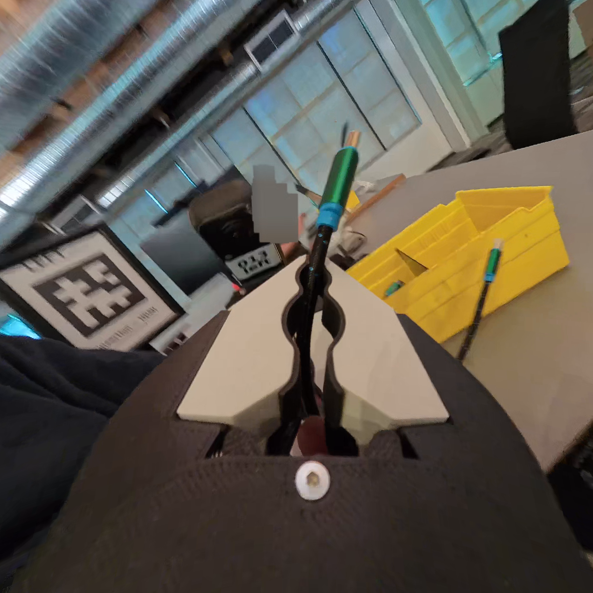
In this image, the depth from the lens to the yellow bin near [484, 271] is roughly 323 mm.
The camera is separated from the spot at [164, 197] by 5082 mm.
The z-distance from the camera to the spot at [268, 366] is 77 mm.
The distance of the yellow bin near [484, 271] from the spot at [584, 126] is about 3229 mm.
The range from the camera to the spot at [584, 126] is 2200 mm.
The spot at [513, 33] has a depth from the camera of 946 mm.
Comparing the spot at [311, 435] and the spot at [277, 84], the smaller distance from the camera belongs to the spot at [311, 435].
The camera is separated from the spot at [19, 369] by 321 mm.
